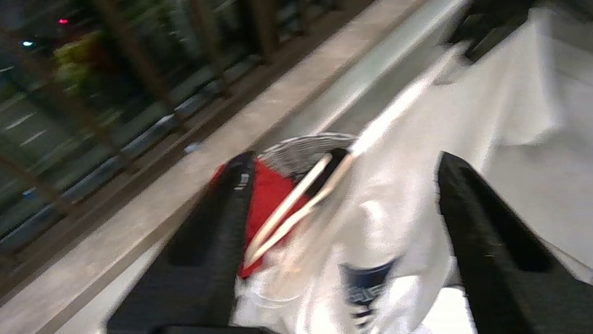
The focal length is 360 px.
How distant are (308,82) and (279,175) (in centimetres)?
31.1

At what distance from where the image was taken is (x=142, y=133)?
770mm

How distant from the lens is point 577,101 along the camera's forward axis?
1.089 metres

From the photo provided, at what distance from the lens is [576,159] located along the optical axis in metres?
0.989

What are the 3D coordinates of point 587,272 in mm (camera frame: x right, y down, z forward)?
(720, 261, 835)

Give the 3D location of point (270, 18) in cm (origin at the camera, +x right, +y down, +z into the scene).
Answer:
(-5.5, -32.2, 79.1)

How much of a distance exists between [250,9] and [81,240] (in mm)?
569

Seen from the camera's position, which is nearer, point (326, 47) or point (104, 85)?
point (104, 85)

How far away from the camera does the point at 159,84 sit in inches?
26.59

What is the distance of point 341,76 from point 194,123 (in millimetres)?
401

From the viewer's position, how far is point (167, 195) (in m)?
0.765

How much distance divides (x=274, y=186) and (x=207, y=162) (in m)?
0.215

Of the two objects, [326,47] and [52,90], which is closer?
[52,90]

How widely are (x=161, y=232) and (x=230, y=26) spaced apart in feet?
1.512

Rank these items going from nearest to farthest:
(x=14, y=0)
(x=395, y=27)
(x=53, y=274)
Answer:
(x=14, y=0)
(x=53, y=274)
(x=395, y=27)

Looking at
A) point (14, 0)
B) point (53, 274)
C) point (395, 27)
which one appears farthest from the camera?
point (395, 27)

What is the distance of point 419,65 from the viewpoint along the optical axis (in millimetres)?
1256

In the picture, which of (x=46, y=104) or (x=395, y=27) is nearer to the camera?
(x=46, y=104)

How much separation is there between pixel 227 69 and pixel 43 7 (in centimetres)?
39.9

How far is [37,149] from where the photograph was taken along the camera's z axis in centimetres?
60.9

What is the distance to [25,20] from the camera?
1.653ft

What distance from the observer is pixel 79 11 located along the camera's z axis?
21.40 inches

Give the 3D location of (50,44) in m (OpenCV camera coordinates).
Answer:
(-0.355, -0.177, 0.541)
